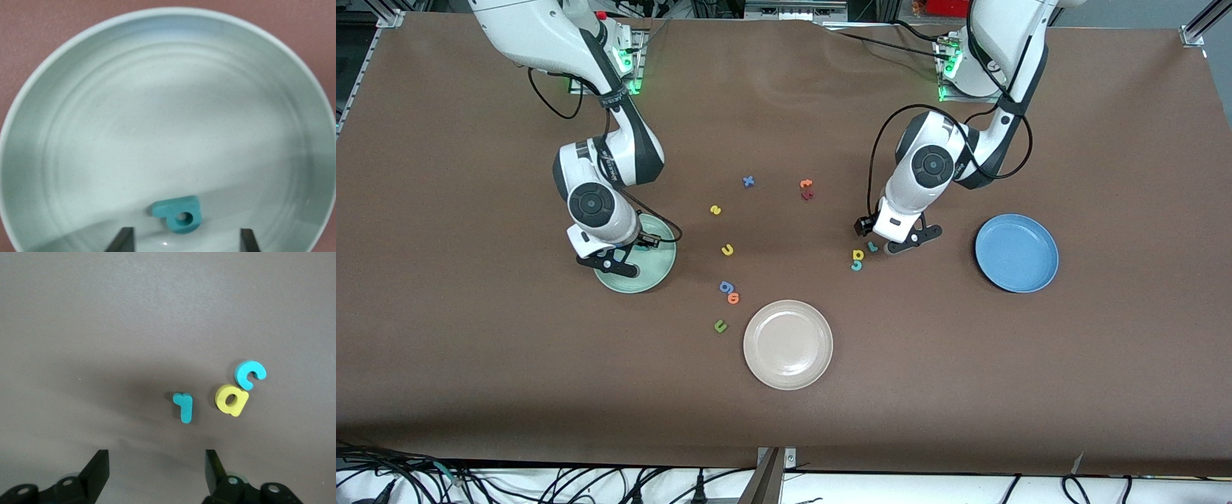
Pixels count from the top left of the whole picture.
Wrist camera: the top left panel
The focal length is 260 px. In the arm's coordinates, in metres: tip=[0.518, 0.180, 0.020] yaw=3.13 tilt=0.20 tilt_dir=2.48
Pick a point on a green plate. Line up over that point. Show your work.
Green plate: at (70, 118)
Where the gripper would land: (186, 229)
Offset right in the picture ≈ -0.065 m
Offset up in the picture ≈ 0.078 m
Picture right, in the arm's axes = (cos(yaw), sin(yaw)) = (cos(3.13), sin(3.13)) = (-1.000, 0.012)
Picture up, in the arm's axes = (-sin(yaw), cos(yaw)) = (-0.012, -1.000)
Move = offset right × picture right + offset up × picture up = -0.065 × (-1.000, 0.012) + 0.078 × (-0.012, -1.000) = (0.064, -0.079) m
New position = tip + move = (0.518, 0.180) + (0.064, -0.079) = (0.582, 0.101) m
Distance to move = √(0.064² + (-0.079)²) = 0.102 m
Lined up before moving (within 0.02 m)? 0.102 ≥ 0.02, so no
